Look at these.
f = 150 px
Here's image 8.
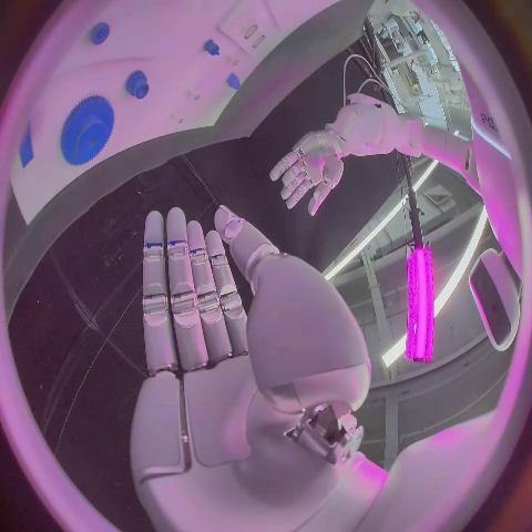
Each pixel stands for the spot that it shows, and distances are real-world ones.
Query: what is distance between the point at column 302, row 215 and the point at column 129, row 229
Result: 109.3 cm
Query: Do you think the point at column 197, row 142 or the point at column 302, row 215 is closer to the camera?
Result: the point at column 197, row 142
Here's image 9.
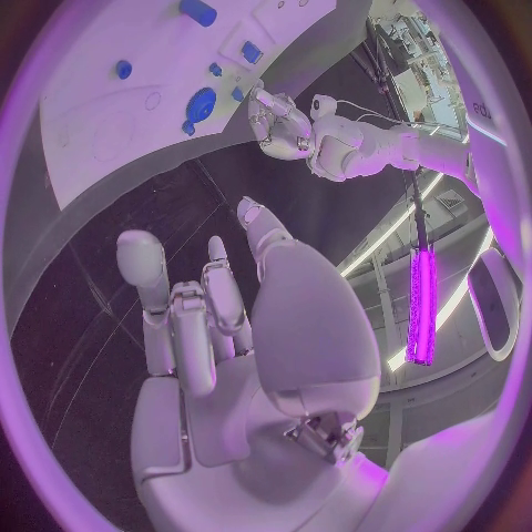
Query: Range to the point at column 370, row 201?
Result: 102.5 cm
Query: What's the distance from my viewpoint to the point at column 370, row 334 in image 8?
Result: 212.1 cm
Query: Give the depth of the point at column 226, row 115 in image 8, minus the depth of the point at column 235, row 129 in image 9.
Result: -9.7 cm
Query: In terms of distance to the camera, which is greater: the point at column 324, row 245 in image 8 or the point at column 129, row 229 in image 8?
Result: the point at column 324, row 245 in image 8
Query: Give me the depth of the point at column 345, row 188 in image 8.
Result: 101.5 cm
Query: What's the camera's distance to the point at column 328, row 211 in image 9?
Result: 106.4 cm
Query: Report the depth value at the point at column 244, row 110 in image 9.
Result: 34.0 cm
